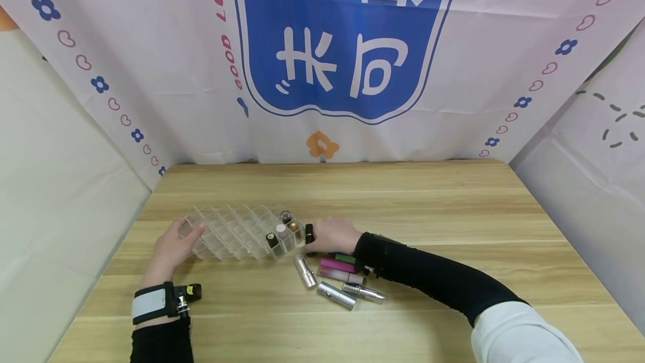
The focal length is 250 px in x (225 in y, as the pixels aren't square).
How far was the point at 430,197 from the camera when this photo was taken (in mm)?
635

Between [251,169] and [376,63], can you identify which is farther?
[251,169]

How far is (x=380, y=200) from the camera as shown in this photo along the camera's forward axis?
2.062 feet

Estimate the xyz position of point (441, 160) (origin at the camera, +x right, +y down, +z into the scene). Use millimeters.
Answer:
(368, -70, 757)

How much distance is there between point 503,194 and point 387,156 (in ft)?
1.059

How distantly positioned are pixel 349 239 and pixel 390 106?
0.361m

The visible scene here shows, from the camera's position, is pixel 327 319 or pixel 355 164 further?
pixel 355 164

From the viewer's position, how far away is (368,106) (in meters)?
0.570

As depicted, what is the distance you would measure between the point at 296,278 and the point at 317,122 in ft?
1.305

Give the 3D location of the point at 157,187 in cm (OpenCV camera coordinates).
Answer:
(-44.3, 1.9, 67.6)

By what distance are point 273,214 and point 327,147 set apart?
0.263m

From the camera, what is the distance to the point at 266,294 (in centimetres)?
47.2

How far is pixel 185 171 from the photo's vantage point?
728mm

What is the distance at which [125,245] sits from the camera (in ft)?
1.814

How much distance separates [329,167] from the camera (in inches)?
28.58

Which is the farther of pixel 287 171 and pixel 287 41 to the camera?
pixel 287 171

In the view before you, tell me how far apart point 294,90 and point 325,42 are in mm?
135

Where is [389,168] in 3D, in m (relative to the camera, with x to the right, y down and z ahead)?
(0.198, -0.044, 0.719)

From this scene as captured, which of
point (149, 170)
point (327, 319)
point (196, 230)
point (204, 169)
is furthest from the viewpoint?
point (204, 169)

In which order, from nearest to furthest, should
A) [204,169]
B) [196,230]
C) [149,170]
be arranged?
[196,230], [149,170], [204,169]

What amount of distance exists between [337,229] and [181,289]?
291 millimetres

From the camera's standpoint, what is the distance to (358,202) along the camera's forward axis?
62.7 centimetres

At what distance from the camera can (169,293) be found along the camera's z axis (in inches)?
15.94
